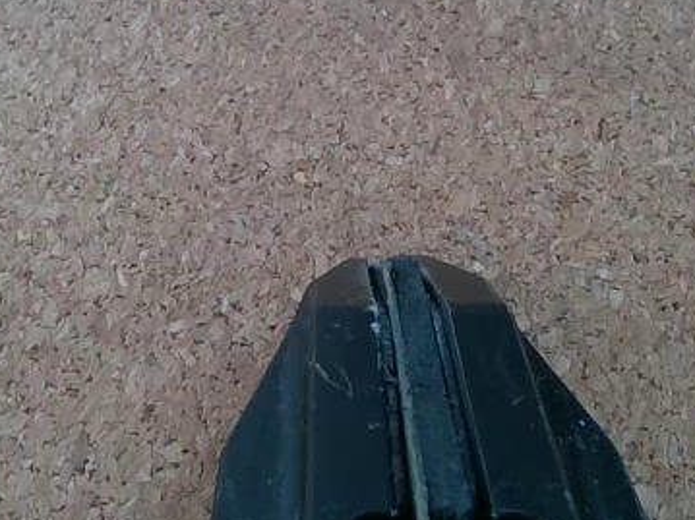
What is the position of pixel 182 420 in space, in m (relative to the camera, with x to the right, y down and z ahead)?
(-0.022, 0.021, 0.101)

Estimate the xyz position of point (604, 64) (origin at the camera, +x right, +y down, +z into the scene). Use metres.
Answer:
(0.041, -0.032, 0.123)

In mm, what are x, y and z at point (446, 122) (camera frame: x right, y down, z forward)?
(15, -22, 120)

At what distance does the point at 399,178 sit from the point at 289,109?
0.87 inches

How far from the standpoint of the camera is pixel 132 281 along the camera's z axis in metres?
0.110

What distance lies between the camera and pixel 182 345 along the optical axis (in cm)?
10.6

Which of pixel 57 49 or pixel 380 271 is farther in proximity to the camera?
pixel 57 49

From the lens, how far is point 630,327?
0.104 m

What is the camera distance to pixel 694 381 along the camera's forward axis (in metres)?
0.100

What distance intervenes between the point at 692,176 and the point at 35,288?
0.321 feet

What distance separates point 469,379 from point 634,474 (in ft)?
0.127

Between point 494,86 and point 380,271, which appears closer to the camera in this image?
point 380,271

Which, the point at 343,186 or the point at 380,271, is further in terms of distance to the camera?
the point at 343,186

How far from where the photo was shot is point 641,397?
100 mm

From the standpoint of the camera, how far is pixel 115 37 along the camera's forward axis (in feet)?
0.430

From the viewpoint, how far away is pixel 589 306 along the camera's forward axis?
105mm

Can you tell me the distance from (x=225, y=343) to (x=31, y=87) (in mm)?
59

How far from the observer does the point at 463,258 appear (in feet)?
0.359

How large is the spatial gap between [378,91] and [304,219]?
0.026 meters

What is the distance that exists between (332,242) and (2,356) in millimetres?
49

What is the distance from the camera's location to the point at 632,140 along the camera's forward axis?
11.6cm
